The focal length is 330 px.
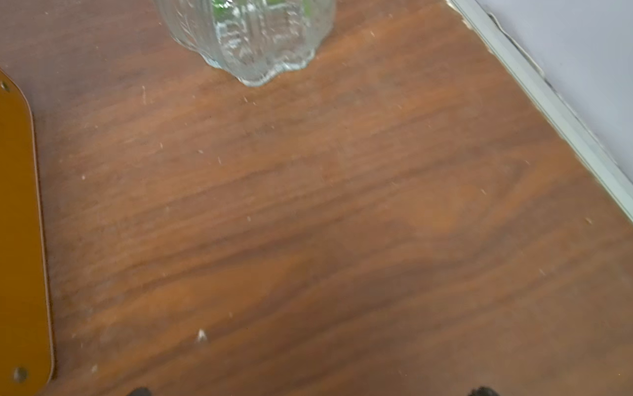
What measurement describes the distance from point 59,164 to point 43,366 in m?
0.115

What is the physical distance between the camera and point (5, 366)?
13.0 centimetres

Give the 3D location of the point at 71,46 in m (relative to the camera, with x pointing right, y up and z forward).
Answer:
(-0.184, 0.105, 0.251)

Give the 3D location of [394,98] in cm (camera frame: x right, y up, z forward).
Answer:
(5.0, 5.9, 22.1)

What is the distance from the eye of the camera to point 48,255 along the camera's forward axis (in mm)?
179

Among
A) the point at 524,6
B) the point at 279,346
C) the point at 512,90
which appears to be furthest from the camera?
the point at 524,6

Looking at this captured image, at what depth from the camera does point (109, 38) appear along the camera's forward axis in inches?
9.97

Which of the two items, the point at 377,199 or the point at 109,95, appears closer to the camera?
the point at 377,199

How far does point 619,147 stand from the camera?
0.240 meters

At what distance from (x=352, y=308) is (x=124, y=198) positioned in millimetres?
145

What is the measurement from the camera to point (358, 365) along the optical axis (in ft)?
0.503

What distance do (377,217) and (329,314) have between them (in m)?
0.057

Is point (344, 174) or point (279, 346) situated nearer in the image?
point (279, 346)

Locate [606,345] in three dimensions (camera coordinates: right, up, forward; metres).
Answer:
(0.136, -0.065, 0.155)

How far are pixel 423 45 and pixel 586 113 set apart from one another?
0.424 feet

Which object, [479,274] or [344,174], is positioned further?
[344,174]

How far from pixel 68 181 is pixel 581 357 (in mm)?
290

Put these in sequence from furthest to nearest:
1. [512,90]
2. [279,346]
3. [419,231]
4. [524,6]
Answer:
[524,6] → [512,90] → [419,231] → [279,346]

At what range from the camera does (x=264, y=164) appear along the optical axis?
202mm

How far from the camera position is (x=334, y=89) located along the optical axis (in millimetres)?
225

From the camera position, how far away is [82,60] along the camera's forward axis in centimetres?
24.4

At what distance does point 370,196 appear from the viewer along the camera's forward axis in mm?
192

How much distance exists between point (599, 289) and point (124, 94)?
0.982ft
